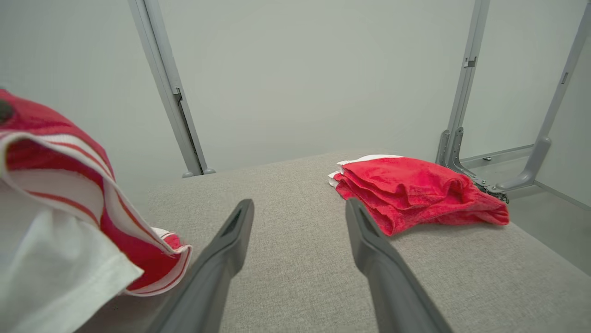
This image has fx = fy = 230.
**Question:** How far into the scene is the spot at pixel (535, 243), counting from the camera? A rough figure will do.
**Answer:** Approximately 241 mm.

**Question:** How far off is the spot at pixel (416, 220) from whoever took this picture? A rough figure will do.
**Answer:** Approximately 254 mm.

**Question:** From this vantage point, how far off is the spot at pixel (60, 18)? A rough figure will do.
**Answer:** Approximately 526 mm.

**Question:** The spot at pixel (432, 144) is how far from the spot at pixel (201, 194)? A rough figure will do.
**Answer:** Approximately 947 mm.

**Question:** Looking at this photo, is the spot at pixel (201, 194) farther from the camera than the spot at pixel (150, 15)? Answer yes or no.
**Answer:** No.

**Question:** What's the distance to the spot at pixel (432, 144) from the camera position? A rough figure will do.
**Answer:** Approximately 958 mm.

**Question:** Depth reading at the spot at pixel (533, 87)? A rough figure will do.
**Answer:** Approximately 949 mm.

